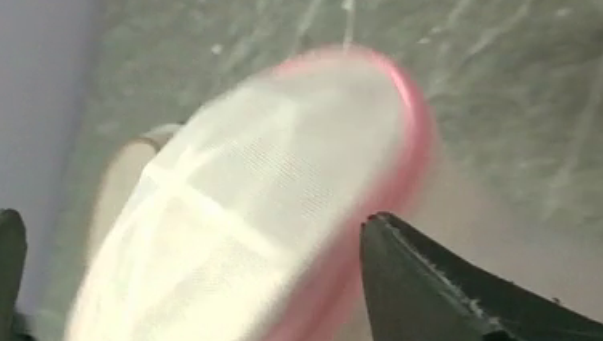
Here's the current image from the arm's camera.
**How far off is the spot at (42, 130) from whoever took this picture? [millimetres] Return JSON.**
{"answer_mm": 879}

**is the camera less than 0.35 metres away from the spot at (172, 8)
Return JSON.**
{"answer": false}

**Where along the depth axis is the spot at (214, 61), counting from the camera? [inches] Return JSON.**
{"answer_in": 25.7}

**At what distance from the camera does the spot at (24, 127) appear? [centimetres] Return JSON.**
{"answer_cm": 86.4}

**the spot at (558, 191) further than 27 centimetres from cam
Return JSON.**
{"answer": true}

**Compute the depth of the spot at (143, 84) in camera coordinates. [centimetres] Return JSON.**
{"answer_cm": 76.4}

